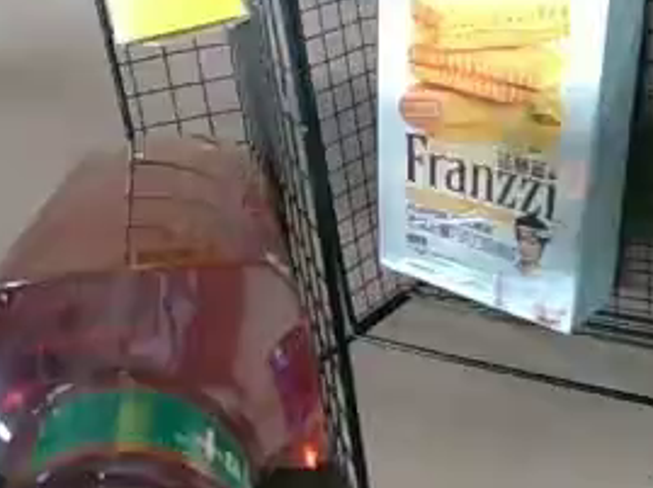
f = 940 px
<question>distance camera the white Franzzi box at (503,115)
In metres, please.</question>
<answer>Around 0.388 meters.</answer>
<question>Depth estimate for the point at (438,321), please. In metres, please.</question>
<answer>Around 0.514 meters.</answer>
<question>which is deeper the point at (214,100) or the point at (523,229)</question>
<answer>The point at (214,100).</answer>
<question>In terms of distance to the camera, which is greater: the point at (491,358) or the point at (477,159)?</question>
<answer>The point at (491,358).</answer>
